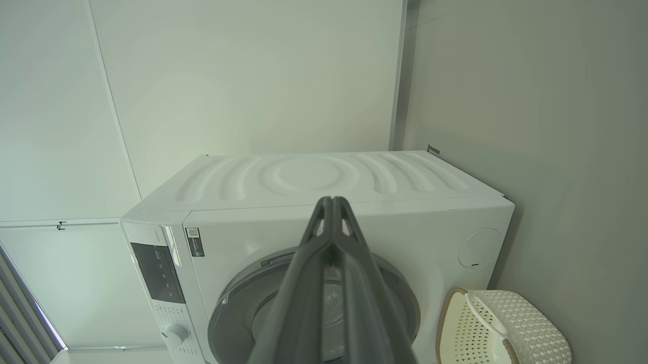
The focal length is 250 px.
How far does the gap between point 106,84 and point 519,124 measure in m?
1.329

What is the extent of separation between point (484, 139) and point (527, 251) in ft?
1.016

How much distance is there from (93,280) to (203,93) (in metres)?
1.061

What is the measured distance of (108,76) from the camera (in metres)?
0.882

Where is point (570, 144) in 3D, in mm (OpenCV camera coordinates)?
(464, -104, 450)

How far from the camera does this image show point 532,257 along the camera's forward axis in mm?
533

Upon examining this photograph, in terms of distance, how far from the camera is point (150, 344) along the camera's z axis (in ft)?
4.422

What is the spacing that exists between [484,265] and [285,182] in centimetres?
53.8

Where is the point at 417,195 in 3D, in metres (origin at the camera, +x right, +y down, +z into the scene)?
(0.222, -0.012, 0.592)

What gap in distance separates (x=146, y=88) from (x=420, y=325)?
1.232 meters

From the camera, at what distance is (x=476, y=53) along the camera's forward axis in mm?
691

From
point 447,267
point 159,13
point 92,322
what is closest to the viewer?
point 447,267

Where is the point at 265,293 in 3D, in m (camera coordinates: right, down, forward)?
(-0.126, 0.200, 0.527)

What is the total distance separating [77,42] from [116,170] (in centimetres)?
46.9

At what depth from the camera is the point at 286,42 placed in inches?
36.85

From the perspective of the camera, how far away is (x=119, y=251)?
1126 millimetres

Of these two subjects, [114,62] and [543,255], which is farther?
[114,62]

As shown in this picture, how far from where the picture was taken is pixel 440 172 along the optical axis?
757 millimetres

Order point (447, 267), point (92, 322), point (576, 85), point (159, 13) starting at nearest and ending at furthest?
point (576, 85) < point (447, 267) < point (159, 13) < point (92, 322)

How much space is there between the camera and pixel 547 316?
496mm

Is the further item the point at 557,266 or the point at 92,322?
the point at 92,322

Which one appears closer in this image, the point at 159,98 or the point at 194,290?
the point at 194,290

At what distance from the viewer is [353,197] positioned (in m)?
0.568
